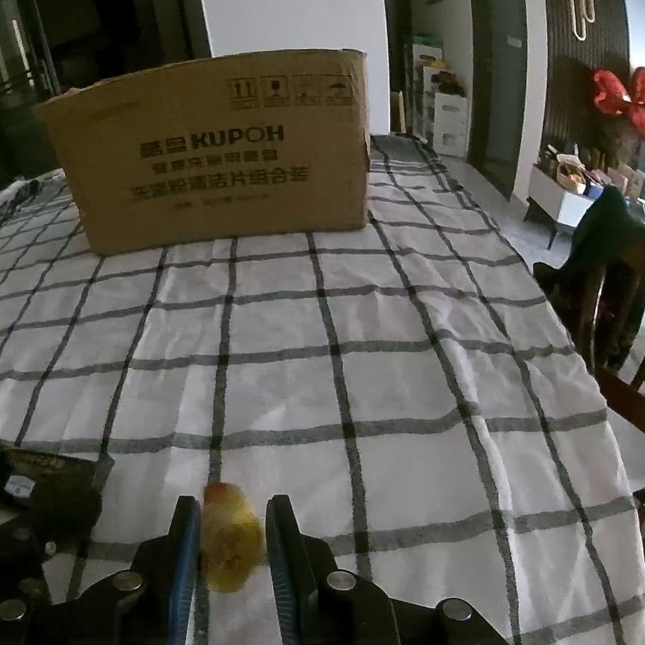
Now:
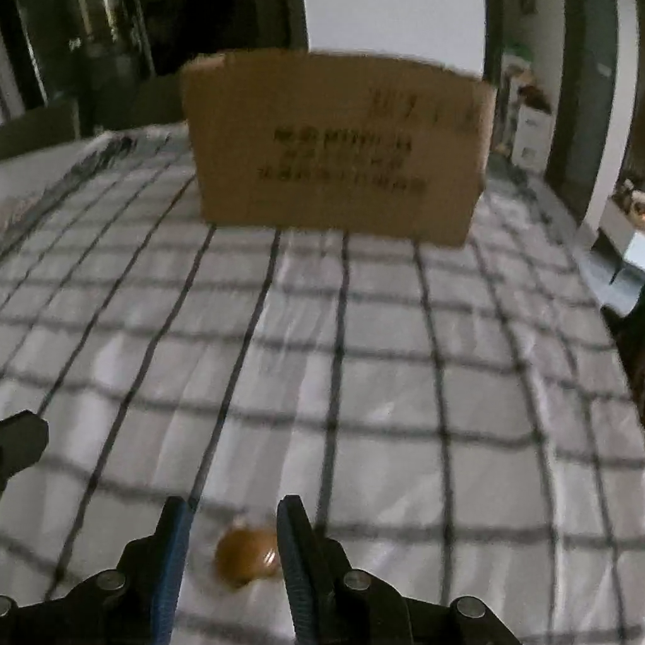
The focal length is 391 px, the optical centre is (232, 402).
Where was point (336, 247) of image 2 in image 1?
[223, 254]
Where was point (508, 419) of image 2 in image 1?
[428, 397]
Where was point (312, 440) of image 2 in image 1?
[194, 458]
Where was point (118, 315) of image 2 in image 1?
[9, 362]
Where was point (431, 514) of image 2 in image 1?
[339, 523]
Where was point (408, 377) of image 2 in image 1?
[301, 373]
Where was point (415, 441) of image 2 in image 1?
[314, 441]
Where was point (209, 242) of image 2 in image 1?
[97, 274]
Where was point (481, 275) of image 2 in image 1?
[384, 252]
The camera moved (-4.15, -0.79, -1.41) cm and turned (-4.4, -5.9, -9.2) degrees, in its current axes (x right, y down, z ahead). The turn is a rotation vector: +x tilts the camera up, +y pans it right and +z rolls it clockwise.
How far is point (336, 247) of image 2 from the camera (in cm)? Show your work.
Match in image 1: (223, 254)
Lens distortion: too large to triangulate
Depth ≈ 28.5 cm
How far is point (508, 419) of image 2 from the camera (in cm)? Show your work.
Match in image 1: (428, 397)
Lens distortion: too large to triangulate
Depth ≈ 17.7 cm
